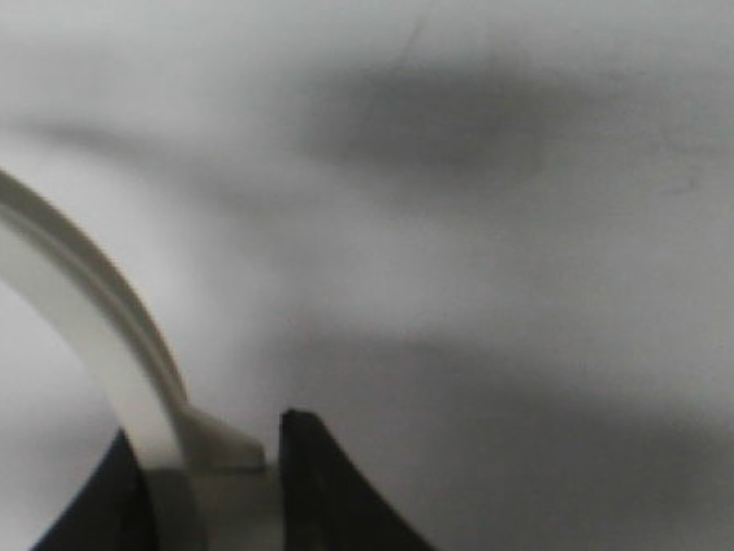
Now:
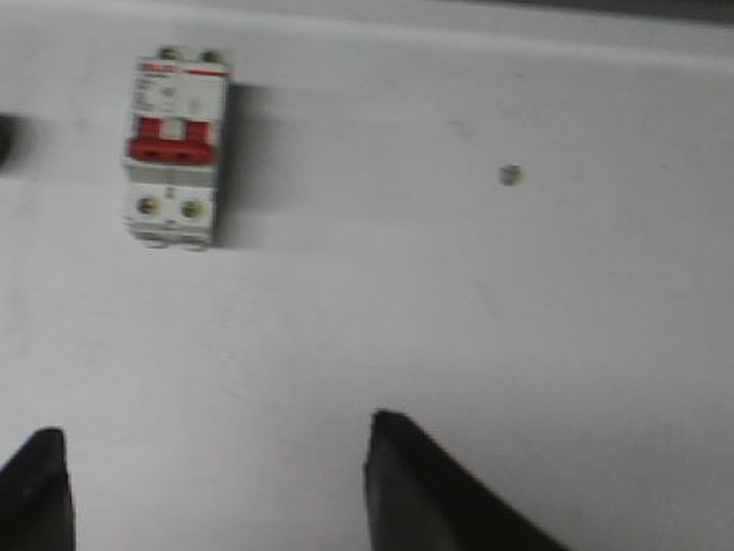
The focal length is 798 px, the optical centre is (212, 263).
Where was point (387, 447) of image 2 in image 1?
on the gripper
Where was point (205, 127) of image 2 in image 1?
out of view
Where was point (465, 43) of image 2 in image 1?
out of view
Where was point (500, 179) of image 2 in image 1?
out of view
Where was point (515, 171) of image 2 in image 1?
out of view
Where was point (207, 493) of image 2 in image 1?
out of view
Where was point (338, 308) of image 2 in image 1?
out of view
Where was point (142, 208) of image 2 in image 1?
out of view
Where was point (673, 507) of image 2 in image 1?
out of view
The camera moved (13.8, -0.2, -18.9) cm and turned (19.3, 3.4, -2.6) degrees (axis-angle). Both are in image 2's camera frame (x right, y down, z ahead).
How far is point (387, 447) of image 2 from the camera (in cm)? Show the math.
Same point in image 1: it moves with the camera, so can't triangulate
Estimated depth ≈ 10.2 cm
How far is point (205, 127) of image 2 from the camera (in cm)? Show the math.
Same point in image 1: out of view, so can't triangulate
Estimated depth ≈ 29.6 cm
